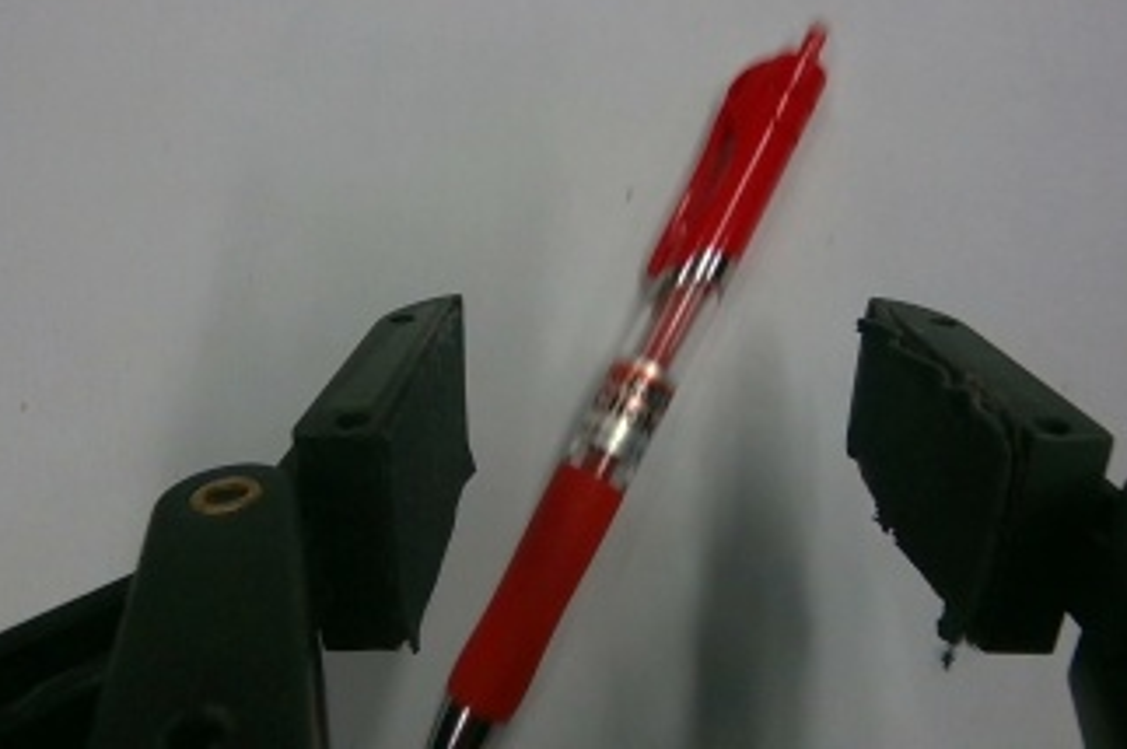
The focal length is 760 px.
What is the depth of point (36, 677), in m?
0.060
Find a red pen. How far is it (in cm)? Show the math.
Pixel: (673, 344)
Endpoints: (602, 375), (668, 408)
Size in pixels = sqrt((668 - 602)**2 + (408 - 375)**2) = 74 px
Actual size ~ 1.2 cm
Distance from the camera = focal length * actual size / size in pixels = 760 * 1.2 / 74 = 12.3 cm
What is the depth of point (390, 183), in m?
0.147
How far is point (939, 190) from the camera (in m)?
0.140
